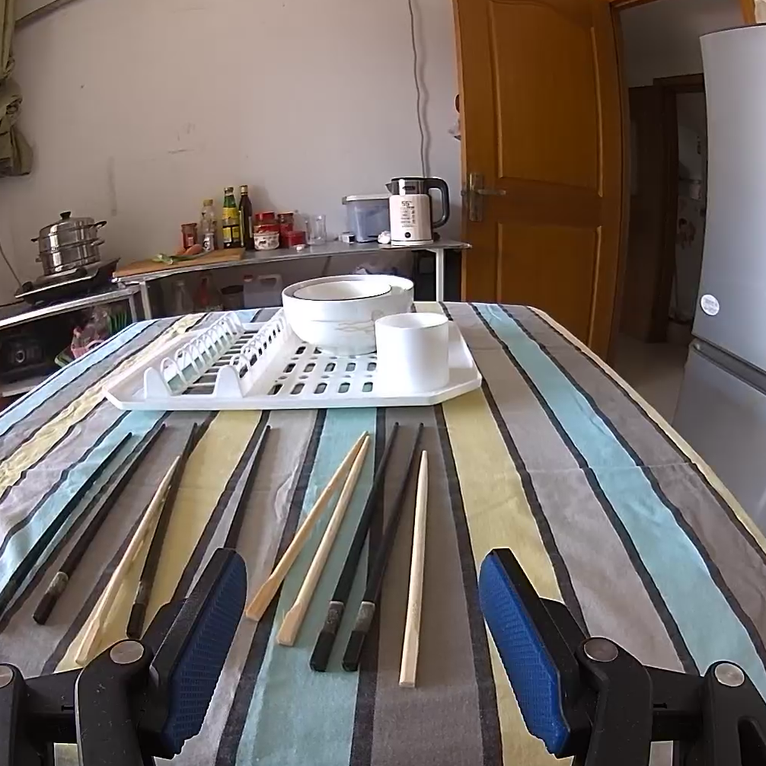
Find the true width of the white cup. (in cm)
Answer:
roughly 6.4 centimetres
Depth check: which is nearer the camera, the wooden chopstick or the white cup?
Answer:
The closer one is the wooden chopstick.
In the actual world, the white cup located at (413, 352) is how far from the white drying rack located at (287, 383)? (in cm)
Answer:
Just about 13.8 centimetres.
